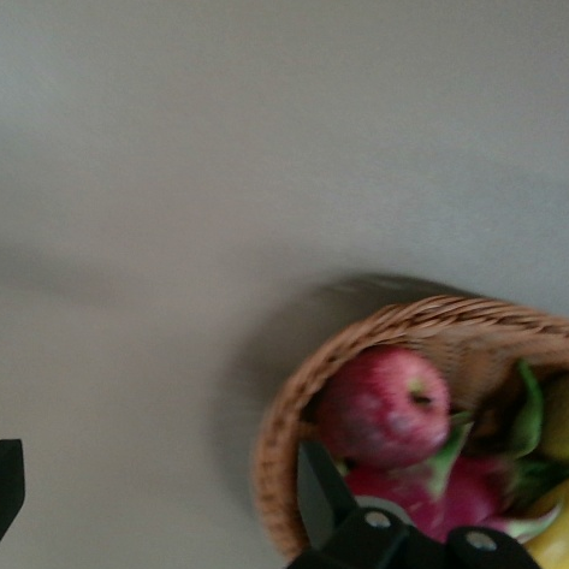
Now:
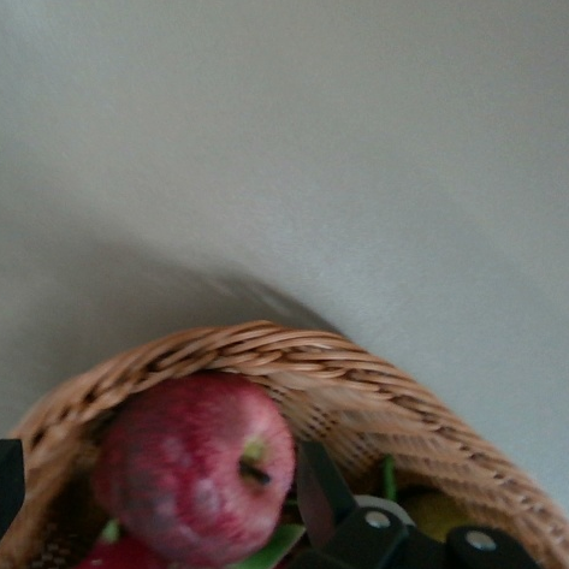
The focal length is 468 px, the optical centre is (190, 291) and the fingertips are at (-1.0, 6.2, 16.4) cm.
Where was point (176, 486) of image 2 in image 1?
[377, 420]
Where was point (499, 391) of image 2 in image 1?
out of view
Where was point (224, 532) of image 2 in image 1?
[417, 437]
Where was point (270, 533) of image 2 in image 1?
[446, 431]
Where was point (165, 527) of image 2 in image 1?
[379, 446]
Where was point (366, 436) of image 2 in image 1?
[495, 350]
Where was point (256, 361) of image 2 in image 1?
[395, 331]
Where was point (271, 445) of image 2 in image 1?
[424, 380]
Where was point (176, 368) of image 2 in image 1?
[347, 354]
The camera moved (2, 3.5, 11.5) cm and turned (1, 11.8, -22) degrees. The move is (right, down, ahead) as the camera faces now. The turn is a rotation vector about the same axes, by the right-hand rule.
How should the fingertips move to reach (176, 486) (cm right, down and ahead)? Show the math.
Same point in image 1: (377, 420)
Lens distortion: small
With the camera's turn undone = (377, 420) rotated by (-1, -11.8, 22) degrees = (216, 463)
Parallax in x = 216 - 176 = 40 px
Pixels from centre = 216 - 190 = 26 px
Depth = (focal length * move right - pixels from centre * move ahead) / parallax = (468 * 2 - 26 * 11.5) / 40 = (936 - 299) / 40 = 637 / 40 = 15.9 cm
Right of the camera = (x - centre x) * depth / focal length = (176 - 190) * 15.9 / 468 = -0.5 cm
Down from the camera = (y - centre y) * depth / focal length = (486 - 291) * 15.9 / 468 = 6.6 cm
From the fingertips = (right, down, depth) - fingertips = (-0.5, 6.6, 15.9) - (-1.0, 6.2, 16.4) = (0.5, 0.4, -0.5) cm
Would the fingertips close on that exact spot? yes
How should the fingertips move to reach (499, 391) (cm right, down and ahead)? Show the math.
Same point in image 1: out of view, so can't triangulate
Estimated depth: about 27.6 cm
Right of the camera: about 18.5 cm
Down from the camera: about 6.0 cm
From the fingertips = (right, down, depth) - fingertips = (18.5, 6.0, 27.6) - (-1.0, 6.2, 16.4) = (19.5, -0.2, 11.2) cm
Would the fingertips close on that exact spot? no
